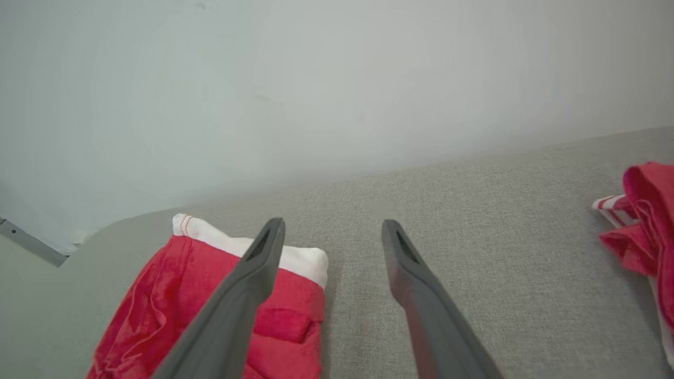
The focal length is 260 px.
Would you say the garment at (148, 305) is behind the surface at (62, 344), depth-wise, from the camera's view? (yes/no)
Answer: no
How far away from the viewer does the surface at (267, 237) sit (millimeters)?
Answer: ~99 mm
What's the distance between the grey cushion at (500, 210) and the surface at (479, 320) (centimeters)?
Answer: ~10.3 cm
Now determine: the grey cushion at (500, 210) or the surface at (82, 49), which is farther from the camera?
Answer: the surface at (82, 49)
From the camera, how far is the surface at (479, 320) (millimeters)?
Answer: ~173 mm
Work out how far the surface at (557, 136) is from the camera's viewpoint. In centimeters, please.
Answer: ~43.0 cm
